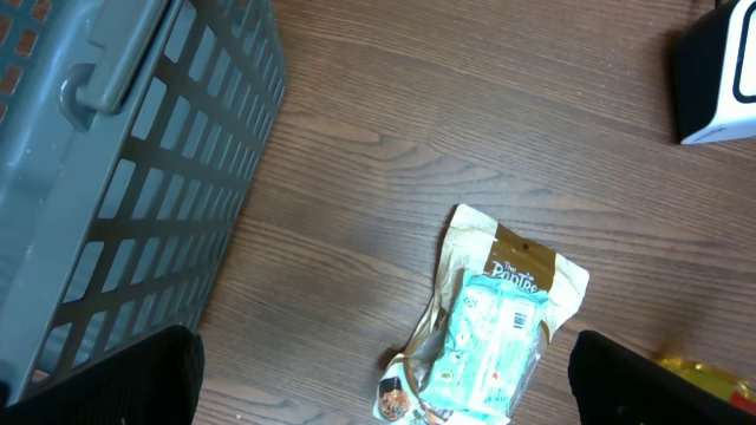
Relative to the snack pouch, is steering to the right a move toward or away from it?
Toward.
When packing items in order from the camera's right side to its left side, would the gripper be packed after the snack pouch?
Yes.
